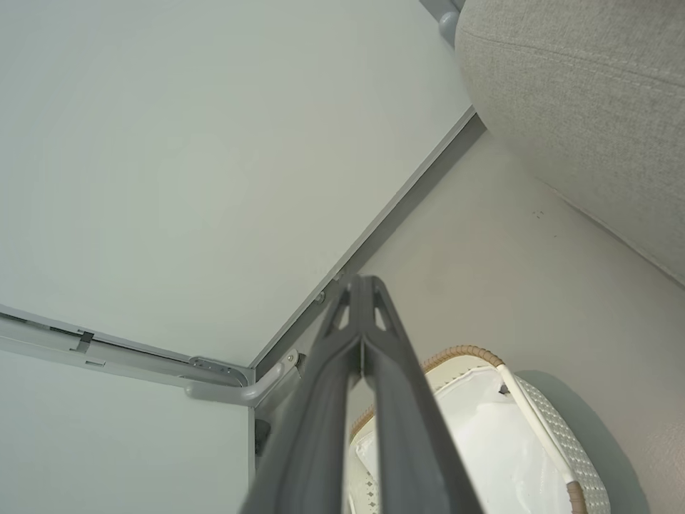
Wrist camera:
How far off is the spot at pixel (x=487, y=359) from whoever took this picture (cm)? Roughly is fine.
37 cm.

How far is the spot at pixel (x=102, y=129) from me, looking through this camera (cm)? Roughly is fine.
58 cm.

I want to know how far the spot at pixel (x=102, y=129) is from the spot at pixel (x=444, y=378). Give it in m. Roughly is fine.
0.65 m.

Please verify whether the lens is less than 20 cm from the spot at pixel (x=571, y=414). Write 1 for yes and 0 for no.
0

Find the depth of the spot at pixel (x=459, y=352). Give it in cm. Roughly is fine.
40 cm.

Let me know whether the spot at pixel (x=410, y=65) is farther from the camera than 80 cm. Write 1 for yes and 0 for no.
0

